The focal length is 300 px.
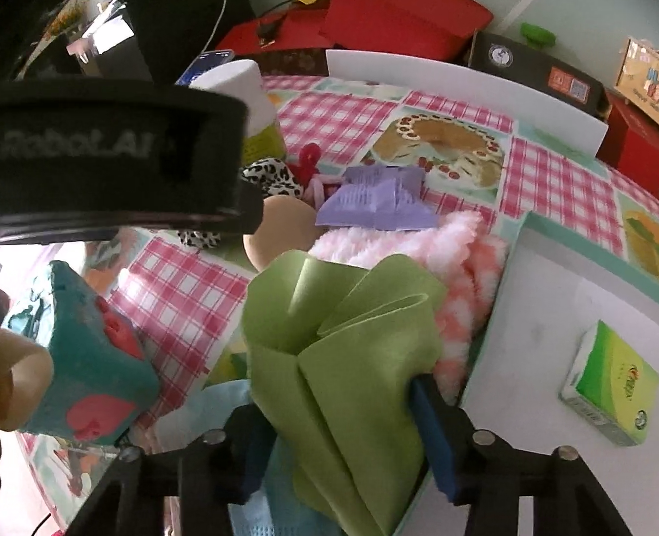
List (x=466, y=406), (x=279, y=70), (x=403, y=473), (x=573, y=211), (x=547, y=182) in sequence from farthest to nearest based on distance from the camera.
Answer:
1. (x=279, y=70)
2. (x=547, y=182)
3. (x=573, y=211)
4. (x=466, y=406)
5. (x=403, y=473)

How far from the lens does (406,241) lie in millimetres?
128

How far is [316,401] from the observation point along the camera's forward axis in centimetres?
9.3

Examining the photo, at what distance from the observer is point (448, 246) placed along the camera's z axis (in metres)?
0.117

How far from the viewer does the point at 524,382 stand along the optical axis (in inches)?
4.83

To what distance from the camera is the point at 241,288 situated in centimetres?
18.2

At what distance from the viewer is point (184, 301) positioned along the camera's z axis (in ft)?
0.603

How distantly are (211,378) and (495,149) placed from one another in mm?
290

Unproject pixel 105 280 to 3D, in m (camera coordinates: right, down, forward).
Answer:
(-0.197, 0.005, 0.209)

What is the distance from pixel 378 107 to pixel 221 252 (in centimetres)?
21.9

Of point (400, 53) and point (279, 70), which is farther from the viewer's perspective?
point (279, 70)

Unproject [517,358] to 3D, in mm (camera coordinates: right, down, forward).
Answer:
(99, 46, 131)

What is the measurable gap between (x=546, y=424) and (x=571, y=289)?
90 mm

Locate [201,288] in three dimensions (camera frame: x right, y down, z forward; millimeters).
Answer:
(-85, 12, 188)

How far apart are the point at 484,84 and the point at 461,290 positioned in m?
0.319

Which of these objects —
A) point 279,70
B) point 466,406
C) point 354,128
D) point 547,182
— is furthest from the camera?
point 279,70

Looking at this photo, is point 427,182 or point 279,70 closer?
point 427,182

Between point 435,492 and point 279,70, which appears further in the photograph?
point 279,70

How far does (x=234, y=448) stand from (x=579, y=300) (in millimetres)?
203

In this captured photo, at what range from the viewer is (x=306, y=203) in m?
0.177

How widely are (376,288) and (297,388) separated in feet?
0.160

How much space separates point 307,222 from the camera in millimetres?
169

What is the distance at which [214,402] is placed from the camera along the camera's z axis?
4.46 inches
